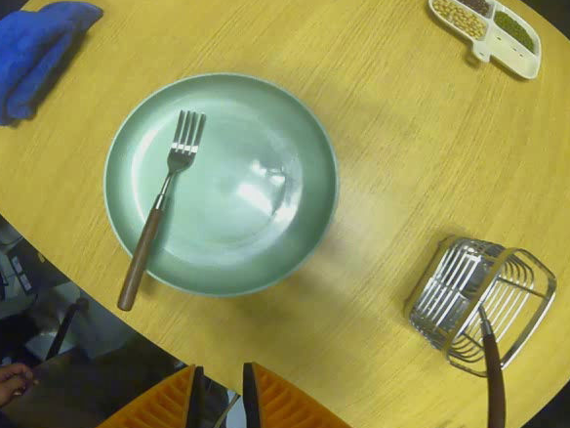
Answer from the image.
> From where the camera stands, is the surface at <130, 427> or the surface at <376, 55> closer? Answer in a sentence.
Of the surface at <130, 427> and the surface at <376, 55>, the camera is closer to the surface at <130, 427>.
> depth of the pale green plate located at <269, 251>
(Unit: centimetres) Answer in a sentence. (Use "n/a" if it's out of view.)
The range from the camera to the pale green plate located at <269, 251> is 26.3 centimeters.
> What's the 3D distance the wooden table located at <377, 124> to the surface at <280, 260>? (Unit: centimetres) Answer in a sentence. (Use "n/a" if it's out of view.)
The real-world distance between the wooden table located at <377, 124> and the surface at <280, 260> is approximately 16.5 centimeters.
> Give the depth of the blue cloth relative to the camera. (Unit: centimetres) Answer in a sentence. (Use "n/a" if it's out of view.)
The picture puts the blue cloth at a depth of 21.4 centimeters.
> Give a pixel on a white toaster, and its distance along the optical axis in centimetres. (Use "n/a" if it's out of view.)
n/a
